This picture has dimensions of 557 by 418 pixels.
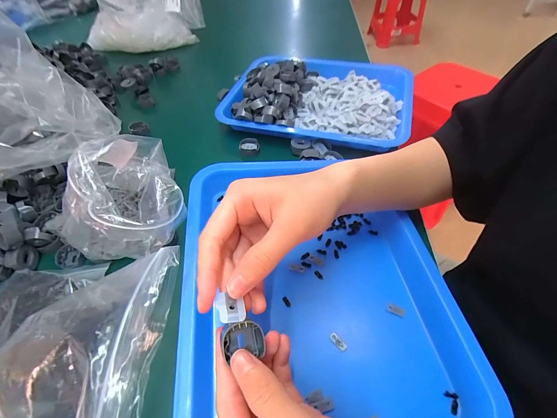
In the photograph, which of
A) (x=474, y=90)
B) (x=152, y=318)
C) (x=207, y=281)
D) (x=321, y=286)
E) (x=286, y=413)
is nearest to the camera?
(x=286, y=413)

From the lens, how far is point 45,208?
0.359m

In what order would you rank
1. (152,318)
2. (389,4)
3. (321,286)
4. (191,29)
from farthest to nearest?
(389,4), (191,29), (321,286), (152,318)

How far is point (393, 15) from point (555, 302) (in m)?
2.579

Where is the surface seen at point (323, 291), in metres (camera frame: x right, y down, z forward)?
(0.042, 0.077, 0.265)

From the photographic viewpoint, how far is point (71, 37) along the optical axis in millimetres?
904

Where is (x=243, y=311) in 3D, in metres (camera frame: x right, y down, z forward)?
(-0.021, 0.062, 0.170)

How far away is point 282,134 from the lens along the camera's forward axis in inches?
15.85

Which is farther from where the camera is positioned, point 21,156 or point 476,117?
point 21,156

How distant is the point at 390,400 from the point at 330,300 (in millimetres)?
84

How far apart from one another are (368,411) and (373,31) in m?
2.865

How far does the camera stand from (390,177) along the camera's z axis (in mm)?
253

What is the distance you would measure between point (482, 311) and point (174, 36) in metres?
0.794

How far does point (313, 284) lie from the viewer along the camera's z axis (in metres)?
0.268

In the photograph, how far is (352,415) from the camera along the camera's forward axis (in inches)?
8.01

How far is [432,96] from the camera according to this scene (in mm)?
990

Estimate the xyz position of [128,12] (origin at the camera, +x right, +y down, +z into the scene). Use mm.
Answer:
(-326, -426, 614)

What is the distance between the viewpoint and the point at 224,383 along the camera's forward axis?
0.164 meters

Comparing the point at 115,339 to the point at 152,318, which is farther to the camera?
the point at 152,318

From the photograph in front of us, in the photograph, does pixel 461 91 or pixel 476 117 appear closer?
pixel 476 117

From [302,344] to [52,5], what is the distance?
1193 mm

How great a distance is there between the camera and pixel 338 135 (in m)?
0.384

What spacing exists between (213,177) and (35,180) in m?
0.243
